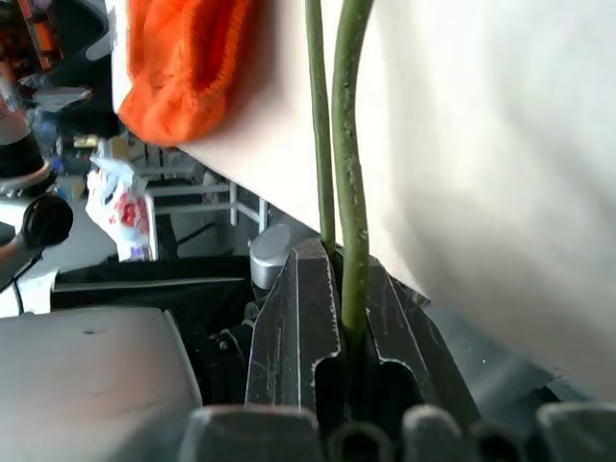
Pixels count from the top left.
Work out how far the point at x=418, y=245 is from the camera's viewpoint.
Maybe 10.5 centimeters.
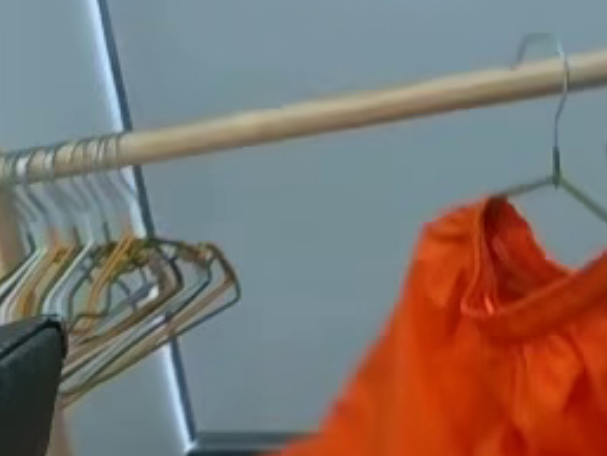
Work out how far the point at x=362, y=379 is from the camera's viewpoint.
Maybe 63.7 centimeters.
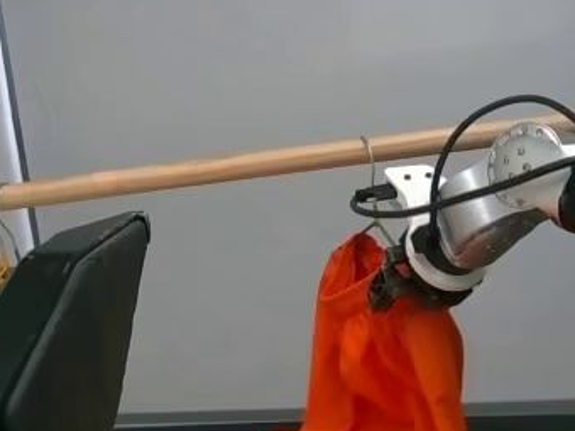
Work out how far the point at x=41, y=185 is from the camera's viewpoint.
Maybe 67.4 centimeters.
